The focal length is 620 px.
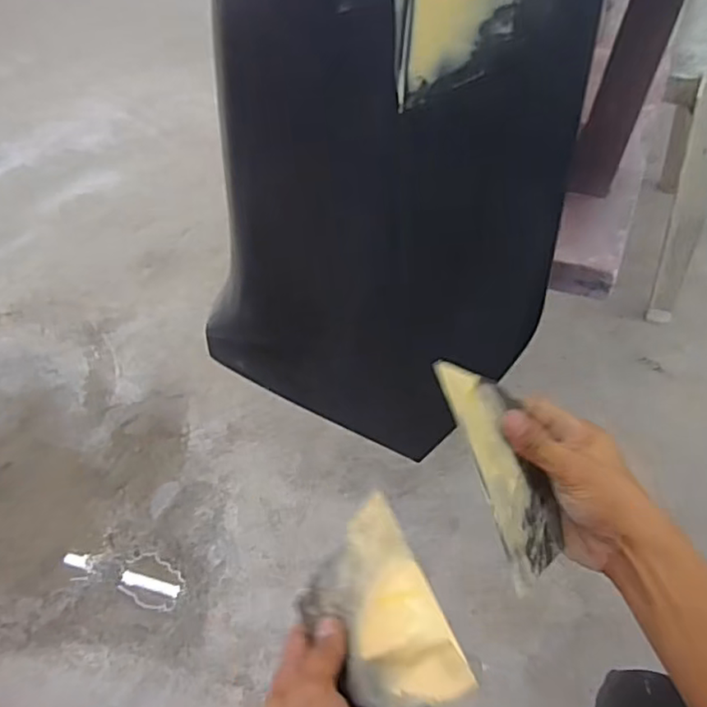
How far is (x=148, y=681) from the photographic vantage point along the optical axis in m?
0.828

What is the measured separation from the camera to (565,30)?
473mm

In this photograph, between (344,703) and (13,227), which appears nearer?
(344,703)

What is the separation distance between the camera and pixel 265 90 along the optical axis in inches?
23.08

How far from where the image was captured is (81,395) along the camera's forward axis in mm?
1220

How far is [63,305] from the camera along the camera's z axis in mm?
1400

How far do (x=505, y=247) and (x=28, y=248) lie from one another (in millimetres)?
1384

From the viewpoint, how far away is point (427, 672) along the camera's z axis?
1.008 feet

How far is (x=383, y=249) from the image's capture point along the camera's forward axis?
0.617m

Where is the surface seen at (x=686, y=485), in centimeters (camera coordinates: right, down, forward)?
(59.7, 24.0, 105.7)

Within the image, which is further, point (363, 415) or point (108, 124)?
point (108, 124)

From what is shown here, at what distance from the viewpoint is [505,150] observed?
0.528 meters

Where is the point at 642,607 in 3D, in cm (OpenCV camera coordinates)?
(18.7, 16.5, 37.1)

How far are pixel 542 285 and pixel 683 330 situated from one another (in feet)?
2.811

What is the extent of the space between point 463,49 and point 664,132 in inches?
52.23

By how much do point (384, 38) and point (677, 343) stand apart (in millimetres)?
996

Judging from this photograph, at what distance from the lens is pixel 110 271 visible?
4.870ft

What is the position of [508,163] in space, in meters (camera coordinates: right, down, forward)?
(0.128, -0.149, 0.532)

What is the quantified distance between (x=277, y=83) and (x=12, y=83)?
186.6cm

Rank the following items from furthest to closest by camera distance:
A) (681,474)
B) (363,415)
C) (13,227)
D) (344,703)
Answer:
1. (13,227)
2. (681,474)
3. (363,415)
4. (344,703)

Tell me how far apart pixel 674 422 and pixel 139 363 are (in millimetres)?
1028

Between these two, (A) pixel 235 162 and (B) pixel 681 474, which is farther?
(B) pixel 681 474

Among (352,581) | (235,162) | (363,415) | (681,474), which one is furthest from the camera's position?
(681,474)
